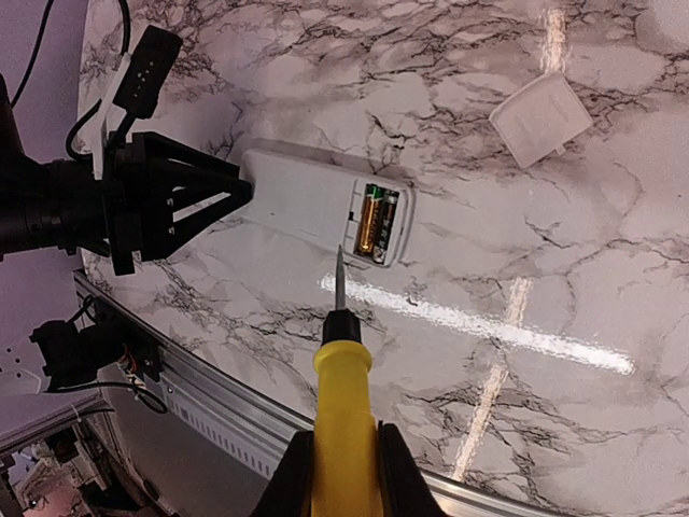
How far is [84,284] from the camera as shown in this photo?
1.840 ft

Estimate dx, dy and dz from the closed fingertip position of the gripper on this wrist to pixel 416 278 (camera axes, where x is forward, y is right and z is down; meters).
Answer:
(0.135, 0.048, -0.037)

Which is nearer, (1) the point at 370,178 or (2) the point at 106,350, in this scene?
(1) the point at 370,178

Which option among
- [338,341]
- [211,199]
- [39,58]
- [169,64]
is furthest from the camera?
[39,58]

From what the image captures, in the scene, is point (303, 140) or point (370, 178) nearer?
point (370, 178)

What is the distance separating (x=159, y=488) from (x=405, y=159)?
80.1cm

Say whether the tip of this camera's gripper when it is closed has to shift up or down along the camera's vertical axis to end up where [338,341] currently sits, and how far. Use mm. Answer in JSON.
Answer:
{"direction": "up", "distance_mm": 25}

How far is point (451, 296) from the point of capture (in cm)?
21.8

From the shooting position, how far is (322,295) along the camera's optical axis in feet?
0.89

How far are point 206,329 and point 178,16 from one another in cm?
32.3

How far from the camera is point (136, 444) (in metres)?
0.61

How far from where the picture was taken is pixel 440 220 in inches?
8.34

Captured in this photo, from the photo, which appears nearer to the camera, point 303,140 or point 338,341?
point 338,341

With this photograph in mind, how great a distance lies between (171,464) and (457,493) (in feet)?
1.66

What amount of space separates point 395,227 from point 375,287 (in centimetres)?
4.9

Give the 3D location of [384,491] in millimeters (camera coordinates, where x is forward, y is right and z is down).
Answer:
(67, 10, 49)

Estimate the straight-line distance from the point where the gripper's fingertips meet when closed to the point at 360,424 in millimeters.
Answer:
12

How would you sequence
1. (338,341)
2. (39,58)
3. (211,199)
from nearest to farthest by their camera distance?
(338,341), (211,199), (39,58)

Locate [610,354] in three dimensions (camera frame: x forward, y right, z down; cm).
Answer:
(16.9, 15.9, 5.7)

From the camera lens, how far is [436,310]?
226 mm

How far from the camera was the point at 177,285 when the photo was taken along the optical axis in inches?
14.82

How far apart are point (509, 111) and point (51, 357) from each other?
0.52 meters

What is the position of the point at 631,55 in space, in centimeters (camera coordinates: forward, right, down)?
(13.1, 15.4, -10.4)

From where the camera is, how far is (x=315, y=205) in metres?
0.23

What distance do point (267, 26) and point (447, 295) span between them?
0.23 m

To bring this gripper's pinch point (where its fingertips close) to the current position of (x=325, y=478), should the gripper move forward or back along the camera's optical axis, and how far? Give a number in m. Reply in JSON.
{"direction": "back", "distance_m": 0.020}

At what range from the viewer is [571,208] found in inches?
6.69
